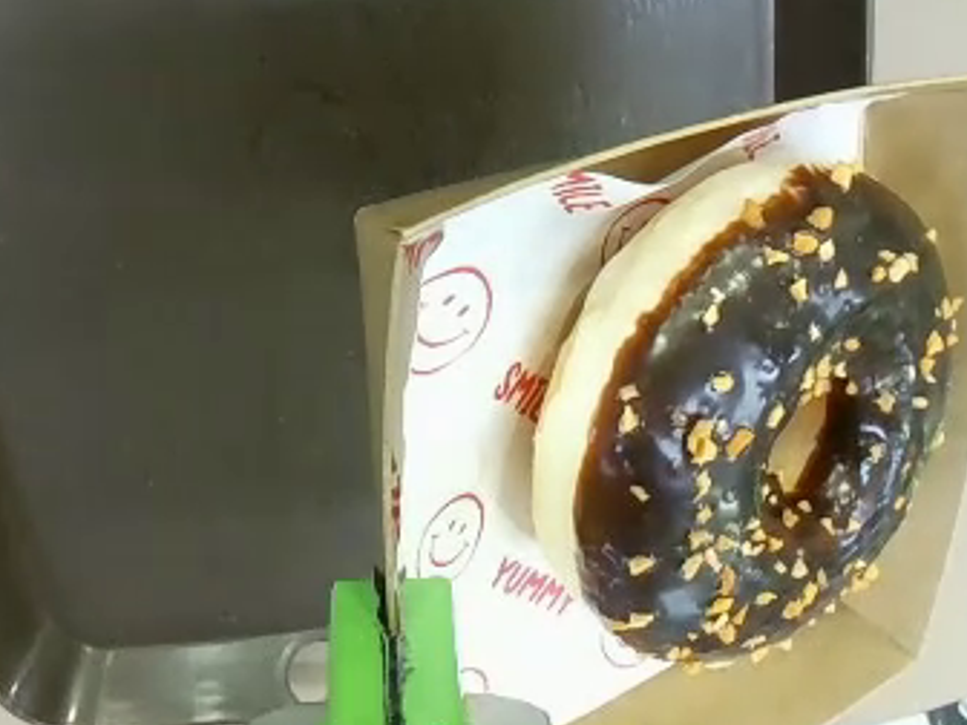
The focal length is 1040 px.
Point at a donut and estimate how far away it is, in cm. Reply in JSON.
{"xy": [746, 401], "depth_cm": 15.4}
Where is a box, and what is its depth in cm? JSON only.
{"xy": [936, 142], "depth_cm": 17.5}
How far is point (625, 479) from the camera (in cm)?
15.3
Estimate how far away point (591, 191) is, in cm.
15.0
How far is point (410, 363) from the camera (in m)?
0.14
